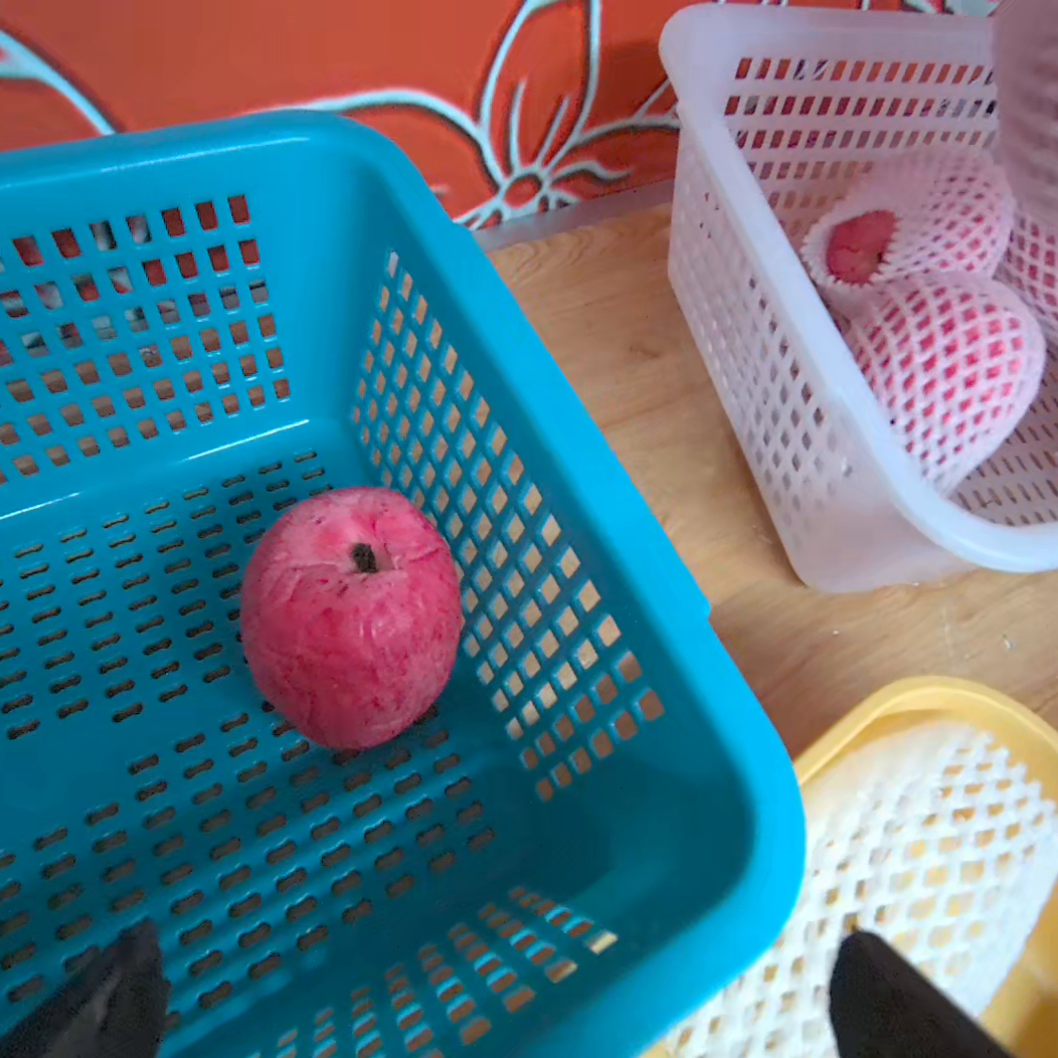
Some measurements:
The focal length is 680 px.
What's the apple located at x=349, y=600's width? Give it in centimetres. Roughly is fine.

7 cm

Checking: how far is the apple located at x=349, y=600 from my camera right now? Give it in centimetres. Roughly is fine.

19 cm

